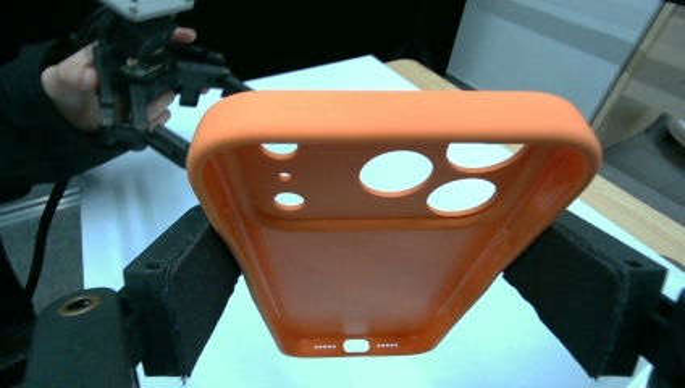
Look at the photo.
### I want to know how far the orange phone case @ (388, 235) is from pixel (75, 71). (Unit: cm)
~30.9 centimetres.

### Is the distance from the camera to pixel (679, 283) greater than the distance to the orange phone case @ (388, 235)?
Yes.

### how far is pixel (677, 196) from pixel (89, 269) in real life
(Unit: cm)
~182.9 centimetres.

### Could you estimate how far pixel (367, 49) is from the camera, in cm?
~148.6 centimetres.

